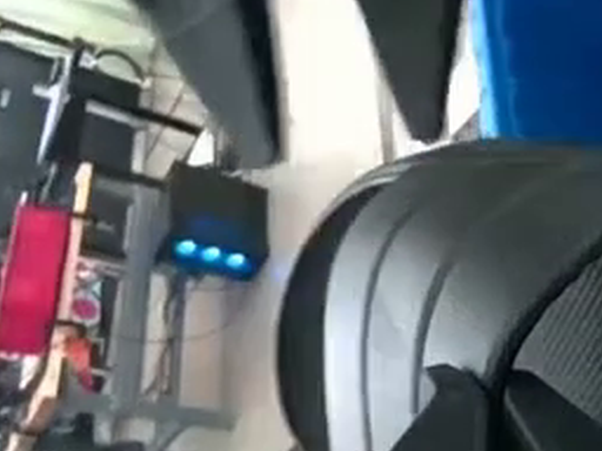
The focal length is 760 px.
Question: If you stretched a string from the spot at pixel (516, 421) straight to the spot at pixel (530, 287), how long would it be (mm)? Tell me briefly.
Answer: Estimated: 19 mm.

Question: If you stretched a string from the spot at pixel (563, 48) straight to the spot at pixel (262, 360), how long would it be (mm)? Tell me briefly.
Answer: Estimated: 3311 mm.

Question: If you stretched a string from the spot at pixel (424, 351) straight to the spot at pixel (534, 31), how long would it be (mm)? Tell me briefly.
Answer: Estimated: 403 mm.

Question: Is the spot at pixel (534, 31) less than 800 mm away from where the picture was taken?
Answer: Yep.

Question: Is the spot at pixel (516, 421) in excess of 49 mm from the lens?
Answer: Yep.

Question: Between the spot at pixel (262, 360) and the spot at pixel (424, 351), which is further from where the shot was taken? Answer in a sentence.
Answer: The spot at pixel (262, 360) is more distant.

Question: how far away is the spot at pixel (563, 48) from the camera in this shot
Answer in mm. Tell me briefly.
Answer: Estimated at 469 mm.

